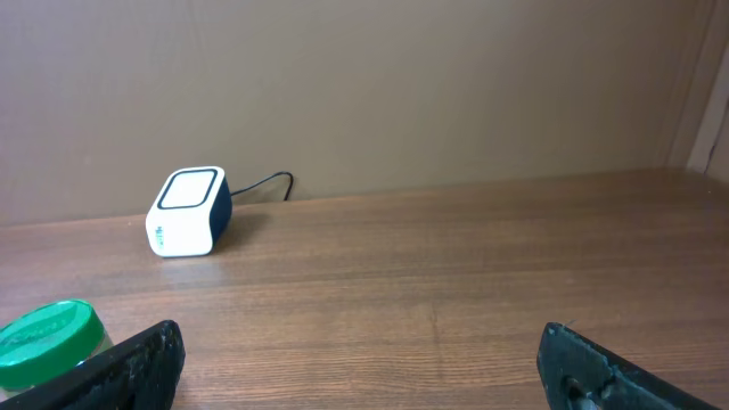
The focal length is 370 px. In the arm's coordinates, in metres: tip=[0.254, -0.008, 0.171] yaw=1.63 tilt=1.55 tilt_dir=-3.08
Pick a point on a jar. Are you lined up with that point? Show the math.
Jar: pixel (57, 335)
Going straight down, the gripper lands: below the picture
Gap right in the picture ≈ -0.222 m
Gap up in the picture ≈ 0.117 m
Picture right, in the arm's axes = (cos(yaw), sin(yaw)) = (cos(1.63), sin(1.63)) = (-0.059, 0.998)
Picture up, in the arm's axes = (-sin(yaw), cos(yaw)) = (-0.998, -0.059)
Move = gap right × picture right + gap up × picture up = -0.222 × (-0.059, 0.998) + 0.117 × (-0.998, -0.059) = (-0.104, -0.228) m
Goal = tip + move = (0.254, -0.008) + (-0.104, -0.228) = (0.150, -0.236) m
Distance to move = √((-0.104)² + (-0.228)²) = 0.251 m
Lined up (within 0.02 m)? 0.251 ≥ 0.02, so no
